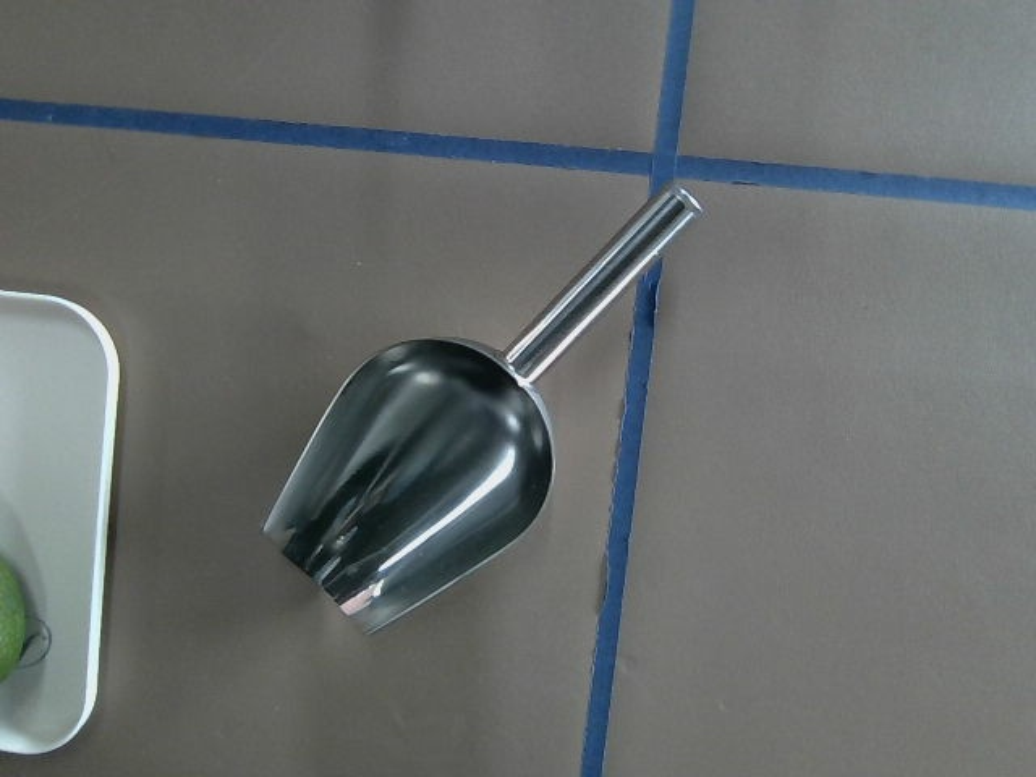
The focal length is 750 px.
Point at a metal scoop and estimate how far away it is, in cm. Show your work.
Pixel: (423, 473)
Opposite edges: (313, 577), (691, 198)
Span in pixels = sqrt((691 - 313)^2 + (577 - 198)^2) = 535 px
Real span ≈ 23.5 cm
Depth = focal length * real span / span in pixels = 750 * 23.5 / 535 = 32.9 cm
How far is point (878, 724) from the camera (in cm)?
34.5
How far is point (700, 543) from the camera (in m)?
0.345
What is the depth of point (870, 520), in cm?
33.9
